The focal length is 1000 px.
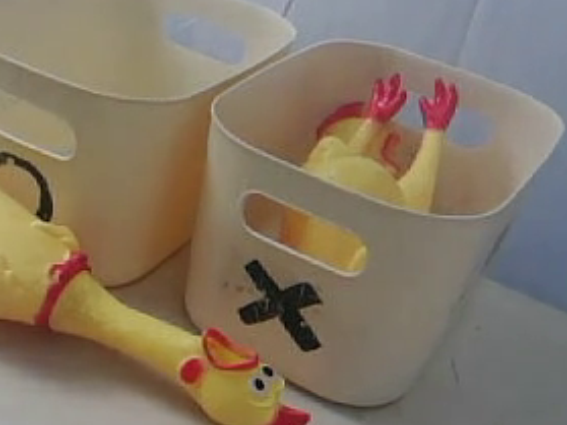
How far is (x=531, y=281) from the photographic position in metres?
0.921

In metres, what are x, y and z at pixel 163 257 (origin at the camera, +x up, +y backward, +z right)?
(-0.030, -0.679, -0.081)

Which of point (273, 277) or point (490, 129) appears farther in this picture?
point (490, 129)

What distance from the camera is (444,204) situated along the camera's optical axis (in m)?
0.747

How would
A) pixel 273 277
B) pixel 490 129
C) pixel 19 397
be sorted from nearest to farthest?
1. pixel 19 397
2. pixel 273 277
3. pixel 490 129

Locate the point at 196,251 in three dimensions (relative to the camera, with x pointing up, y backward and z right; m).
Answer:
(-0.024, -0.618, -0.054)

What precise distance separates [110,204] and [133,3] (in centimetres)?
25.0

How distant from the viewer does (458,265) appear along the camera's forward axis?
55.7cm

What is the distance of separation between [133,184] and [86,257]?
6.2 centimetres

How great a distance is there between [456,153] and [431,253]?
0.229m

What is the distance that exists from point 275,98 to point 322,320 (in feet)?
0.607

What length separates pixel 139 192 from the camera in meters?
0.615

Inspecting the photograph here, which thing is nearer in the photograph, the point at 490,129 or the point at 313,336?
the point at 313,336

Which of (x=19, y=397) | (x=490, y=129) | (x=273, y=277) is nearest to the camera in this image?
(x=19, y=397)

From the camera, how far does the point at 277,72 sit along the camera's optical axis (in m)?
0.685

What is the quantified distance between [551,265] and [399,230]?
0.415m

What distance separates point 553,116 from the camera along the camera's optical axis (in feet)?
2.269

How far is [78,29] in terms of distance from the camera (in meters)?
0.773

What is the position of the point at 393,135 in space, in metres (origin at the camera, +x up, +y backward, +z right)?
(0.055, -0.751, 0.078)

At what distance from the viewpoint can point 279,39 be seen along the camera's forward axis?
0.742 metres

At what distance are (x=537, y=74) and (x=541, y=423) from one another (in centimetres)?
33.2

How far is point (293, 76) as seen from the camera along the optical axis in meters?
0.712

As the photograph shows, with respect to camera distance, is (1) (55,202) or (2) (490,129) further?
(2) (490,129)
